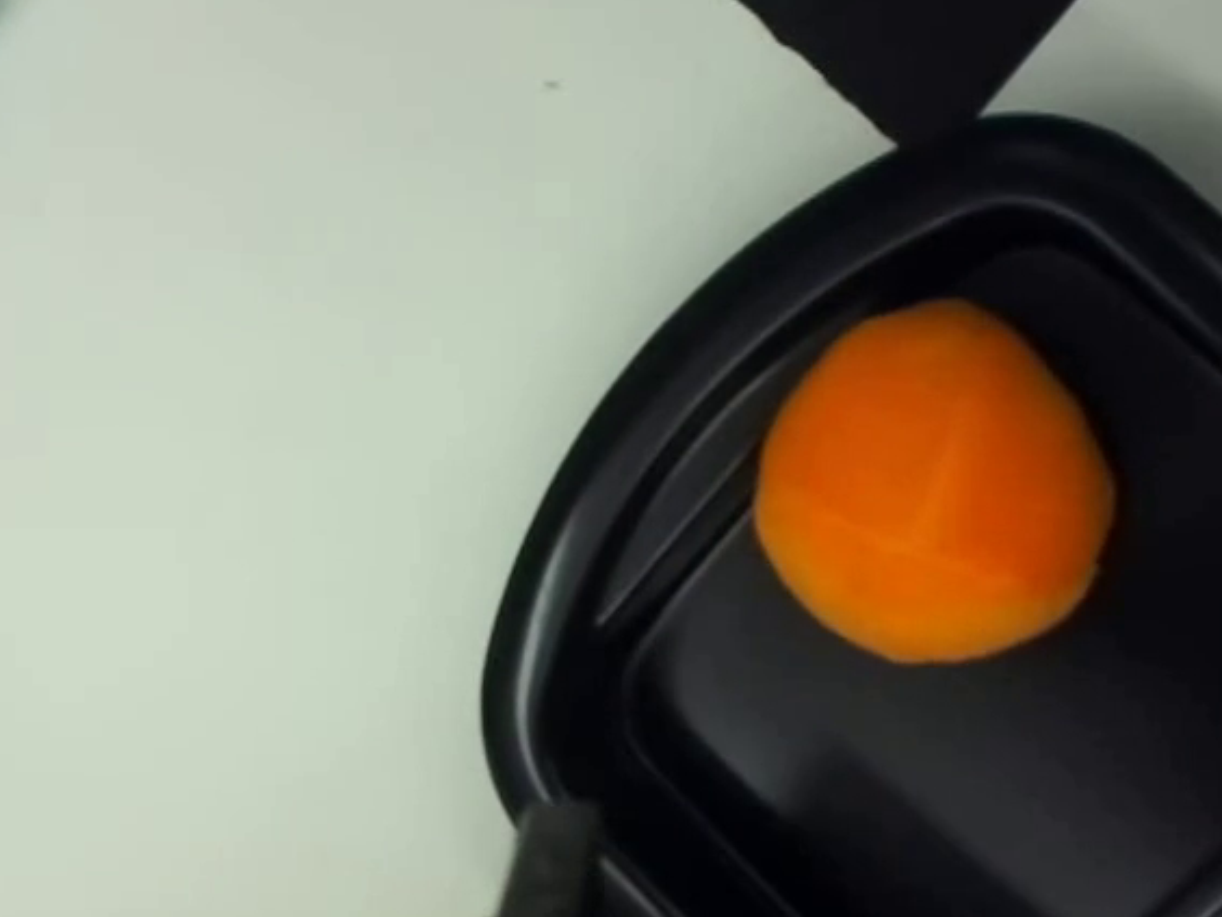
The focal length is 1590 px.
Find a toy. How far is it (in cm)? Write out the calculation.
Pixel: (939, 486)
Opposite edges: (810, 369), (1063, 622)
Apparent size = sqrt((1063 - 810)^2 + (622 - 369)^2) = 358 px
Physical size ≈ 5.7 cm
Distance from the camera = focal length * physical size / apparent size = 1590 * 5.7 / 358 = 25.3 cm
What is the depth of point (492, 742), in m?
0.281
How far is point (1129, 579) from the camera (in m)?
0.276
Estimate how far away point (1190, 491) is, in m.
0.270
